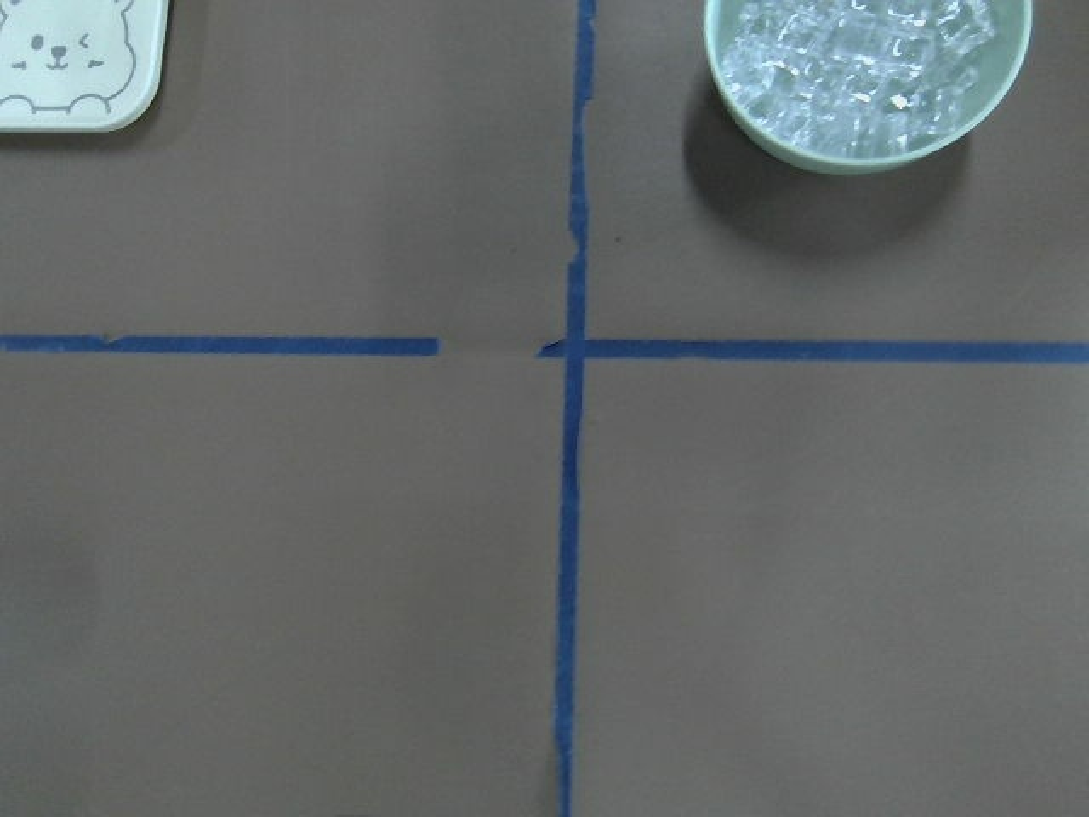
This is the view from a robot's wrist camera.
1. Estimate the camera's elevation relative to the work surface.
39.7 cm
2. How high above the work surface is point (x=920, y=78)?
3.7 cm
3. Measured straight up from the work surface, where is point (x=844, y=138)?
3.8 cm
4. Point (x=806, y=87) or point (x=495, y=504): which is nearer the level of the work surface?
point (x=495, y=504)
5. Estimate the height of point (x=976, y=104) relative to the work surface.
4.8 cm
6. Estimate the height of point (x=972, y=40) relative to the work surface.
3.9 cm
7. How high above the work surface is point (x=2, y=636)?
0.0 cm
